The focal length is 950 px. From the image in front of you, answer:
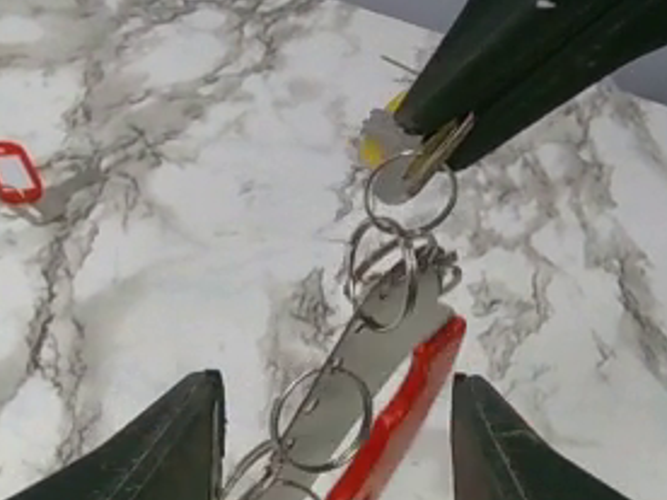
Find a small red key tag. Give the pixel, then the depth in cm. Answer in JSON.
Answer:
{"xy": [13, 175], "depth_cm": 46.4}

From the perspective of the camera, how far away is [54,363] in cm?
38.4

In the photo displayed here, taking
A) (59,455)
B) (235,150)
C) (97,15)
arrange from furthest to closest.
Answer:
(97,15) → (235,150) → (59,455)

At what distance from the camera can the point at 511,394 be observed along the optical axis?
0.429m

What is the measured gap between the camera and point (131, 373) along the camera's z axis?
1.276ft

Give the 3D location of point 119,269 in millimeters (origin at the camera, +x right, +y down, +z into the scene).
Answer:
(-96, 9, 433)

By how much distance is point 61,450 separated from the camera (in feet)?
1.161

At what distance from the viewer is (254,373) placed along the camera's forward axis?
0.403 meters

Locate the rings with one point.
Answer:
(317, 411)

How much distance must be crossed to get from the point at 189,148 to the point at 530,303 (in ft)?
0.652

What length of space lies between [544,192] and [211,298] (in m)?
0.232

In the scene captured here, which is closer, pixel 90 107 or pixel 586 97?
pixel 90 107

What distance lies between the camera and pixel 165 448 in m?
0.109

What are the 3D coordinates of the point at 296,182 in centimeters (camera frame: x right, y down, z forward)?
(-2.0, -3.6, 51.4)

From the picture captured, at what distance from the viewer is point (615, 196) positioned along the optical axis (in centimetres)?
57.9

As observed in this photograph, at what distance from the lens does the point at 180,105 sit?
546 mm

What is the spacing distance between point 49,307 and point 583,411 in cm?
24.2

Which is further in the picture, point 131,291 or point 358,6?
point 358,6

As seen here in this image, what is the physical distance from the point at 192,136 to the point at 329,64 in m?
0.136
